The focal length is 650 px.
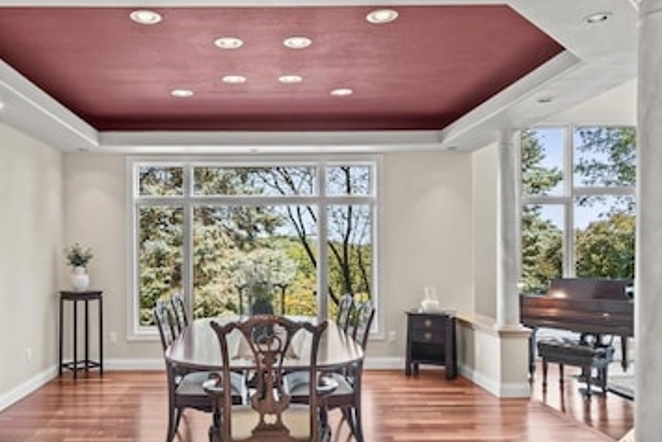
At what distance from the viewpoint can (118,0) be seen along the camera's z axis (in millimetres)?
2988

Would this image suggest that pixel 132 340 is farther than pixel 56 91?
Yes

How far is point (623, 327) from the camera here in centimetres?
681

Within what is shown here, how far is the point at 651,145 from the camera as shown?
8.38 ft

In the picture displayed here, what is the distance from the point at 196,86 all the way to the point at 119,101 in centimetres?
92

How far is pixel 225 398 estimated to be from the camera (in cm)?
307

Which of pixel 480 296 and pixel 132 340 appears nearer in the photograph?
pixel 132 340

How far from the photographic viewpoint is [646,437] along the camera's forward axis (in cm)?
252

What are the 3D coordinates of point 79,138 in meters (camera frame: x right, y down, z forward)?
(-2.55, -0.83, 6.37)

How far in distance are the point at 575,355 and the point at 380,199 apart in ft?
8.80

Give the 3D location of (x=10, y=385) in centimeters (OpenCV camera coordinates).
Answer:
(-294, 151, 561)

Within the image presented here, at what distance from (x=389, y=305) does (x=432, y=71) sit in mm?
3231

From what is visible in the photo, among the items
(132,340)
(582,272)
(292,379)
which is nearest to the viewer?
(292,379)

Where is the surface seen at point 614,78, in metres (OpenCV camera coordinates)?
(1.87, -0.94, 4.61)

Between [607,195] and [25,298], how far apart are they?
733 cm

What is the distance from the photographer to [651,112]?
256 centimetres

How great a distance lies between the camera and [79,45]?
4243 mm

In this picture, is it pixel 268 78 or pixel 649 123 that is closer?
pixel 649 123

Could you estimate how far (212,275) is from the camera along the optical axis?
764 cm

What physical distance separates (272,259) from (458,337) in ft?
7.55

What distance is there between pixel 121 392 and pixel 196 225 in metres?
2.28

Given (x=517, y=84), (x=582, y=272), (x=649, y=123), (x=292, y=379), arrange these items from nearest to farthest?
(x=649, y=123), (x=292, y=379), (x=517, y=84), (x=582, y=272)

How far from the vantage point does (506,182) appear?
6700 mm
